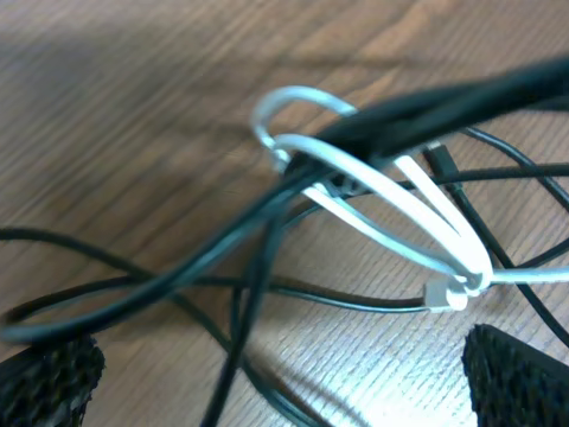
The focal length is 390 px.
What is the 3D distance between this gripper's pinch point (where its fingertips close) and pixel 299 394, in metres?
0.100

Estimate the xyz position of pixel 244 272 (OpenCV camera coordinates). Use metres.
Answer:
(-0.020, 0.029, 0.191)

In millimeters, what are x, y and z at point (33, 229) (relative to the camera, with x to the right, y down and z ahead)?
(-125, 8, 190)

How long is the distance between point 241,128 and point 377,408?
0.155 m

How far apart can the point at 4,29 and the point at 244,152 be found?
15.2cm

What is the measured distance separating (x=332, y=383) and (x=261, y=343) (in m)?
0.039

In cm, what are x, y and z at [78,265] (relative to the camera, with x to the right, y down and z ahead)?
(-10.1, 2.5, 18.8)

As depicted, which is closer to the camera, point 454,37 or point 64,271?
point 64,271

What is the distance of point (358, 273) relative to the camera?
0.193 meters

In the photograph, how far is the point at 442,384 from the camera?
0.605 feet

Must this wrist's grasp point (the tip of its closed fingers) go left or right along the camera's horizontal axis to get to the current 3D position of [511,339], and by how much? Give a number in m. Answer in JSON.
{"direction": "right", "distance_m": 0.049}

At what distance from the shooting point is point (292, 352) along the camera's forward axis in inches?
7.26

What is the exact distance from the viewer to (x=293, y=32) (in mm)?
217

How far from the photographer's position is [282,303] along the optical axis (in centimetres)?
18.9

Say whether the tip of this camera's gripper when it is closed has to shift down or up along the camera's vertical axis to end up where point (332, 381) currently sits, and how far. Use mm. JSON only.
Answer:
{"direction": "down", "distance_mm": 46}

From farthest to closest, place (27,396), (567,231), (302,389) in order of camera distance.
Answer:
(567,231) > (302,389) > (27,396)

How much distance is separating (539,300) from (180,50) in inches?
9.10

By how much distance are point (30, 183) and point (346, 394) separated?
189mm

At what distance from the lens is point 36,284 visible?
18.5 centimetres

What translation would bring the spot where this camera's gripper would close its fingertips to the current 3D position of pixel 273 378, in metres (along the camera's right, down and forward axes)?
(-0.004, 0.044, 0.087)

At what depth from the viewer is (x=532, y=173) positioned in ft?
0.679

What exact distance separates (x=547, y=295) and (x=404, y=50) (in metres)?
0.151

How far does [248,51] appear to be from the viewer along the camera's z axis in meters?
0.214

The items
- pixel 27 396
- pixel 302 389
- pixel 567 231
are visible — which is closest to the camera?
pixel 27 396

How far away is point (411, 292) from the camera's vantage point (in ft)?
0.631

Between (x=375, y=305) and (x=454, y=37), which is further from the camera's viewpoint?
(x=454, y=37)

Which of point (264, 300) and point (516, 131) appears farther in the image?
point (516, 131)
